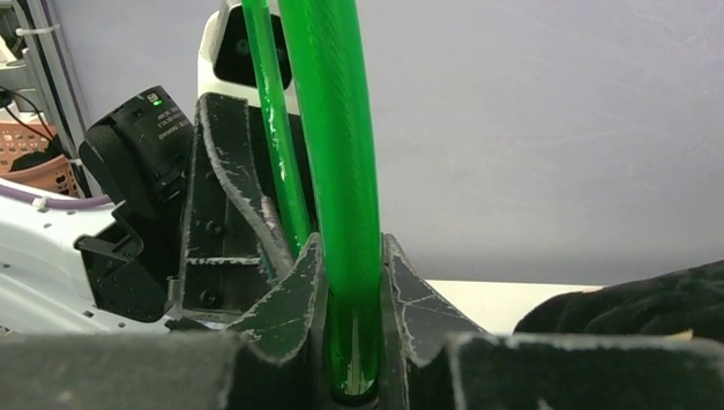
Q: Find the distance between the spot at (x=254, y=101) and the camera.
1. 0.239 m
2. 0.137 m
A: 1.
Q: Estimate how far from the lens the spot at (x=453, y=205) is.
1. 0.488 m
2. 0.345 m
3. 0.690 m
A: 3.
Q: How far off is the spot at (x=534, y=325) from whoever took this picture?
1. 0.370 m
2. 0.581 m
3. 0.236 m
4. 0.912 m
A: 2.
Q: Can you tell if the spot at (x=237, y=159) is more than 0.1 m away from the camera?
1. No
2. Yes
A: 2.
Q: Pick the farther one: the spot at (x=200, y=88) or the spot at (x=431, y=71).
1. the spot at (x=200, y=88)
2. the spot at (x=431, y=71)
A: 2.
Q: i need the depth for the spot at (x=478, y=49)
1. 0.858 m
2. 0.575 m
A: 2.
